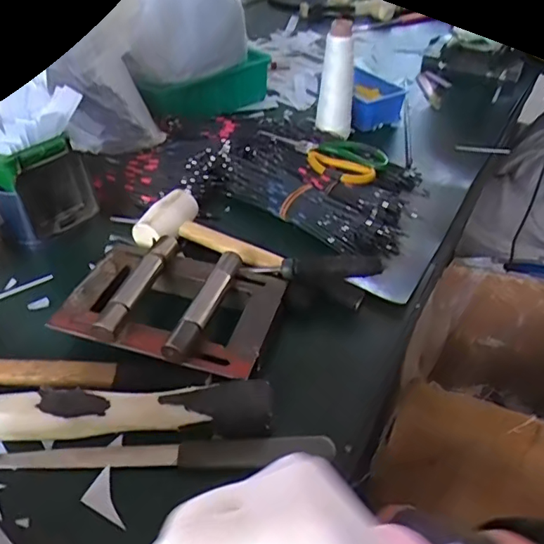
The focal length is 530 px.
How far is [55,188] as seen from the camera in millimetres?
599

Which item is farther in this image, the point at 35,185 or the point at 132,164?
the point at 132,164

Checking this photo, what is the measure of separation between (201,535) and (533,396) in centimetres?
135.0

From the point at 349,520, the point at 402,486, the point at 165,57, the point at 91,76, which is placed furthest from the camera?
the point at 402,486

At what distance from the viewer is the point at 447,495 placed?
3.268ft

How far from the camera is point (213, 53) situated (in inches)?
32.69

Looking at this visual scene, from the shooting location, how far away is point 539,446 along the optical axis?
0.841 meters

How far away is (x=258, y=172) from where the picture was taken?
2.252 ft

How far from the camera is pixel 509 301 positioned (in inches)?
43.29

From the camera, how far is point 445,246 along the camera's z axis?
62.1 cm

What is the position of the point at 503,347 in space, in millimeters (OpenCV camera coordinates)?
(515, 168, 1173)

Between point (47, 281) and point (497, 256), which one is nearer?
point (47, 281)

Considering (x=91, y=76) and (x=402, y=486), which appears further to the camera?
(x=402, y=486)

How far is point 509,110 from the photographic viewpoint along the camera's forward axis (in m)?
0.984

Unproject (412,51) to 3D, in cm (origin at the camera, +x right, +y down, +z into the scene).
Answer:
(31.3, -49.0, 117.1)

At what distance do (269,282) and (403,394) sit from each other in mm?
506

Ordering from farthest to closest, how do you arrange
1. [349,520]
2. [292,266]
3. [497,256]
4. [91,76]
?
[497,256]
[91,76]
[292,266]
[349,520]

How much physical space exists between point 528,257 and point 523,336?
0.566ft

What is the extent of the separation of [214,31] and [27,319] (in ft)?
1.712

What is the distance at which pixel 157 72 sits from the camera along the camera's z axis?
812 millimetres

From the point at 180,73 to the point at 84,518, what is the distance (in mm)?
650

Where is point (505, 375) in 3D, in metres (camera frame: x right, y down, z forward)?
(0.563, 0.250, 1.269)

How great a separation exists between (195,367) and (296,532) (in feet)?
0.888
